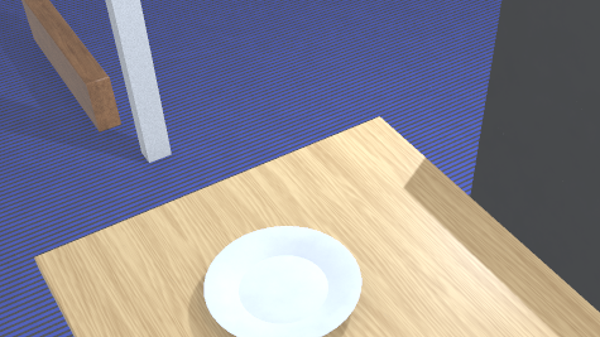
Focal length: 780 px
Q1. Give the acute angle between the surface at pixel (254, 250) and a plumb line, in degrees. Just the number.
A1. 73

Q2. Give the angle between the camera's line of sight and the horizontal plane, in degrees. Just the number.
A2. 41

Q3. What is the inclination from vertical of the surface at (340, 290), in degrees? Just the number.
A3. 73

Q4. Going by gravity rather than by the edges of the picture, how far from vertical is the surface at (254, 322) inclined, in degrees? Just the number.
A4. 73

